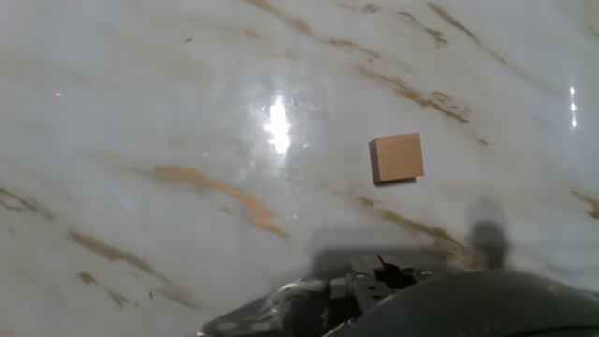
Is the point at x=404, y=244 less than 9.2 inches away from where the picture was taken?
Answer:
Nope.
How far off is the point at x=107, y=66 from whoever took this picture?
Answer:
12.2 inches.
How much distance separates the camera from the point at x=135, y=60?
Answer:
12.3 inches.
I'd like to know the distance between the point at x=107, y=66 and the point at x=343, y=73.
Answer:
6.8 inches.
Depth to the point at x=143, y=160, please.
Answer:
12.2 inches.
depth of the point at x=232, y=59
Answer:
12.4 inches.
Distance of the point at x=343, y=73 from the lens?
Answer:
12.4 inches.
